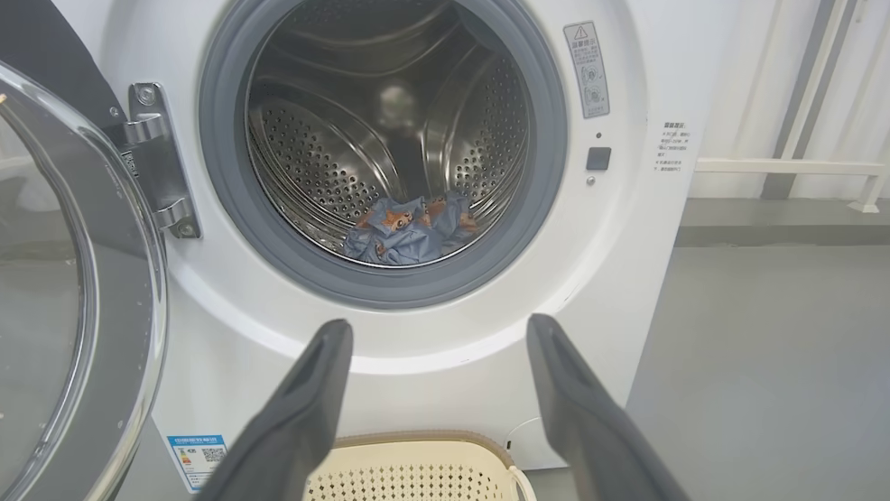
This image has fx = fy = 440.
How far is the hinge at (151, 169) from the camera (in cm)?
33.2
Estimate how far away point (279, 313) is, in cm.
44.9
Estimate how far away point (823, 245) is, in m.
1.27
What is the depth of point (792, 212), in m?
1.33
